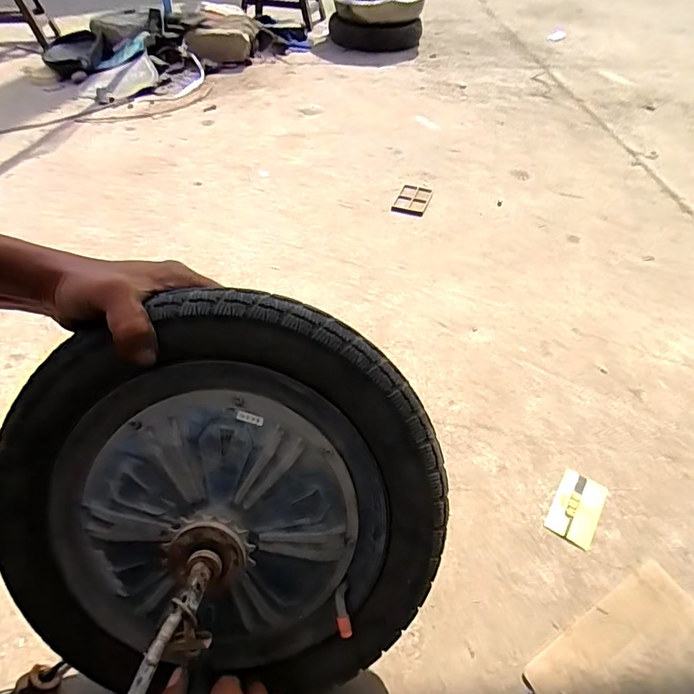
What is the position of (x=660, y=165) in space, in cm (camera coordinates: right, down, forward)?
(67.3, -38.9, 100.4)

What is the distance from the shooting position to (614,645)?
1.468 ft

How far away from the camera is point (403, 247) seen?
0.832 m

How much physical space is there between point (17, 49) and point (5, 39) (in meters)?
0.044

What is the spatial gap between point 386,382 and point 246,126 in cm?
93.2

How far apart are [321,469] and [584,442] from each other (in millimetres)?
401

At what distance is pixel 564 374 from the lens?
0.658 metres

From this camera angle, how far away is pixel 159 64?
1.263 m

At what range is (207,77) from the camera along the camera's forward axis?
1222mm

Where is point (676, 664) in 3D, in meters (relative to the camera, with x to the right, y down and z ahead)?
(0.305, 0.293, 0.433)

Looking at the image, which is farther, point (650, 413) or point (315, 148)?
point (315, 148)

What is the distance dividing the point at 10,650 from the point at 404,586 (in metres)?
0.376

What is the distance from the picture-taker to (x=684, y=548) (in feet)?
1.658

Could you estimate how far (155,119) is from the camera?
1100 millimetres

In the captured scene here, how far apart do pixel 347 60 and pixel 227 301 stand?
1.347 metres

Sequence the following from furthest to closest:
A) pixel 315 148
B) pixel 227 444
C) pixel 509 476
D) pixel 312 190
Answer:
pixel 315 148 > pixel 312 190 > pixel 509 476 > pixel 227 444

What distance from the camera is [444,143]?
105.0cm

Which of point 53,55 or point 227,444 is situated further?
point 53,55

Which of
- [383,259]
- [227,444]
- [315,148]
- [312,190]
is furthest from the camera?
[315,148]

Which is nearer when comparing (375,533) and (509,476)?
(375,533)

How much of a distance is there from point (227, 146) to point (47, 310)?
2.600ft

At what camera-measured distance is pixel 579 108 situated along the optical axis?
1182mm

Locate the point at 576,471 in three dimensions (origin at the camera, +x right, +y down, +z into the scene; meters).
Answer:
(0.276, 0.149, 0.563)
